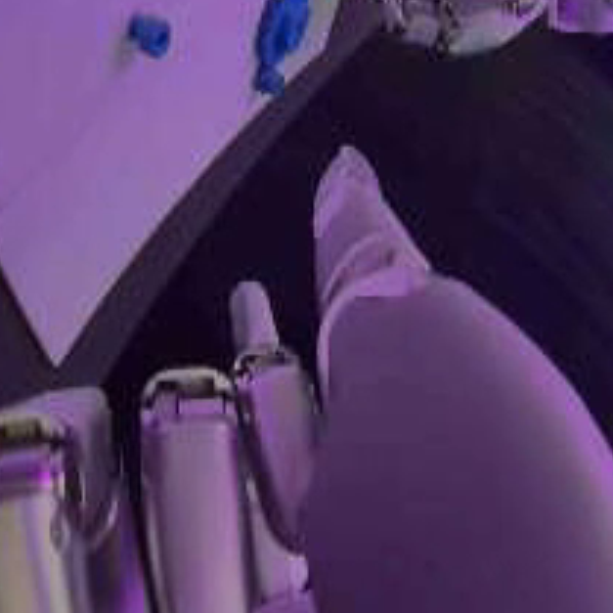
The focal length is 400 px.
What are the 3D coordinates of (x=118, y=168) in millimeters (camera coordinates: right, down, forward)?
(-103, -61, 202)

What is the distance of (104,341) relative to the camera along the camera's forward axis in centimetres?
29.3

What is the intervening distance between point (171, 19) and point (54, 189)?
0.09 m

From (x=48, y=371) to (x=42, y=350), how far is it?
2.1cm

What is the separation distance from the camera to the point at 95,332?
27.2 cm

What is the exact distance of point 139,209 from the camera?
0.25 m

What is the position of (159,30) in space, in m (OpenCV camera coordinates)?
(-0.064, -0.092, 0.149)

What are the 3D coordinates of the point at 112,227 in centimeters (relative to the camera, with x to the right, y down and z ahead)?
(-11.7, -3.9, 22.7)

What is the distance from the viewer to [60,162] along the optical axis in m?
0.15

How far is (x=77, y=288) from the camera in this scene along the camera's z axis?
216mm

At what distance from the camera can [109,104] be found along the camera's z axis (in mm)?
167

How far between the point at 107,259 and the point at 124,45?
114 mm

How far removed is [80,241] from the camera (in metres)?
0.20

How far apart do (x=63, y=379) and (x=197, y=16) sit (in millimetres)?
202

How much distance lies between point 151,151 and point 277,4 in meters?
0.13

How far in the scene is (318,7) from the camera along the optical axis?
1.210 feet

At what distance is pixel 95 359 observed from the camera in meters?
0.29
